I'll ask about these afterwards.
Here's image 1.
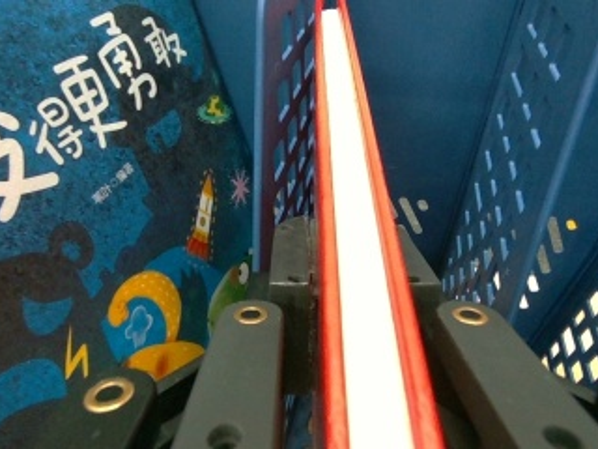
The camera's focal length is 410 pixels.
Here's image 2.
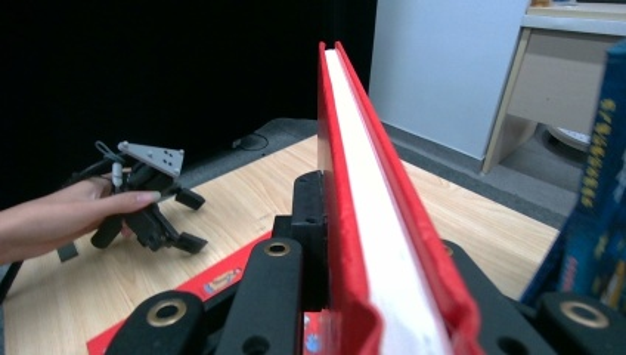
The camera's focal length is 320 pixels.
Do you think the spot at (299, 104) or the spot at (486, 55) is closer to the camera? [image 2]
spot at (486, 55)
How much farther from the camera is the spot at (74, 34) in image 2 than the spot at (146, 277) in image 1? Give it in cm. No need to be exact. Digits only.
90
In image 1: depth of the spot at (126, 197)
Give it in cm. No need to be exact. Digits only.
15
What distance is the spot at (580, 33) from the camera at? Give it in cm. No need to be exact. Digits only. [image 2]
111
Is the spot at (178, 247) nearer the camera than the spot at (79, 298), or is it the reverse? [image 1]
spot at (79, 298)
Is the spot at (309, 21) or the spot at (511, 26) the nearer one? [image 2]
spot at (511, 26)
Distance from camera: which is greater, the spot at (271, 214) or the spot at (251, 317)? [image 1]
spot at (271, 214)
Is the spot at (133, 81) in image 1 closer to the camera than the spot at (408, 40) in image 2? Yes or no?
yes
